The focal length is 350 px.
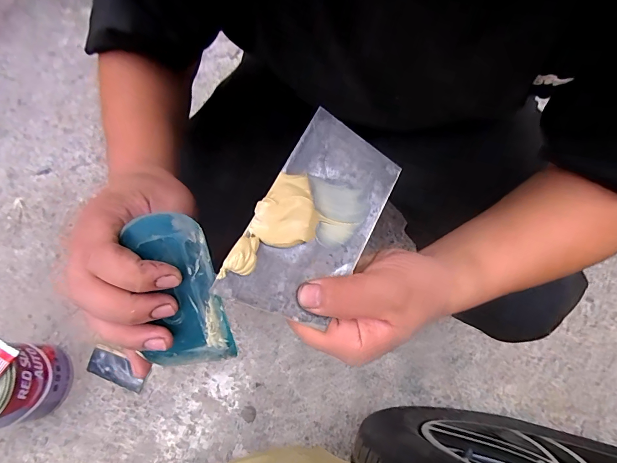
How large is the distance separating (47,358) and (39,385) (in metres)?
0.054

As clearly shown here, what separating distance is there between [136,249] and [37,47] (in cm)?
128.9

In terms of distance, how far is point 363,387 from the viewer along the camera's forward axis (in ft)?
2.468

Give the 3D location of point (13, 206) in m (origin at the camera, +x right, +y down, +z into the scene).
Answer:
(-0.774, -0.065, 0.925)

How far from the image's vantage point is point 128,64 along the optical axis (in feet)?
1.136

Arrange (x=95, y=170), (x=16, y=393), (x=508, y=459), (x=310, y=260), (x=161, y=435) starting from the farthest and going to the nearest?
(x=95, y=170) → (x=161, y=435) → (x=16, y=393) → (x=508, y=459) → (x=310, y=260)

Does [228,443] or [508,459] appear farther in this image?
[228,443]

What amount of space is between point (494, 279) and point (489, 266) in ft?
0.037

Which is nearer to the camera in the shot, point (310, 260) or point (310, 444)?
point (310, 260)

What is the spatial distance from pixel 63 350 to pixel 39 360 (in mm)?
103

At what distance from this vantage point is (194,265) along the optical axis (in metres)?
0.209

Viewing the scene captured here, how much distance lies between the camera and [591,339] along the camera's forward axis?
76.7 centimetres

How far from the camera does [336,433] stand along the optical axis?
726 mm

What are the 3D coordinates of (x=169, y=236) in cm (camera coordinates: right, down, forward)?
(-8.0, 0.3, 20.3)

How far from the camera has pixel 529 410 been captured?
72.3 cm

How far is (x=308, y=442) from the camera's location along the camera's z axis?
0.723 metres

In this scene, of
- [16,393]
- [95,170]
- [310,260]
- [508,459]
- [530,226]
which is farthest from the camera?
[95,170]

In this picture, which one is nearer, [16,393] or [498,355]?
[16,393]

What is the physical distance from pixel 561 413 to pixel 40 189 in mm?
1345

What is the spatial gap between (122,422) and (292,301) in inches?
29.40

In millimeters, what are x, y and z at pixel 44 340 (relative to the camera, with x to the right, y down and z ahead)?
(-612, 253, 819)

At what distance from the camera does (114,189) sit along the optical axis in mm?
240

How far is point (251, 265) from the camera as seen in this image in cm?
20.5
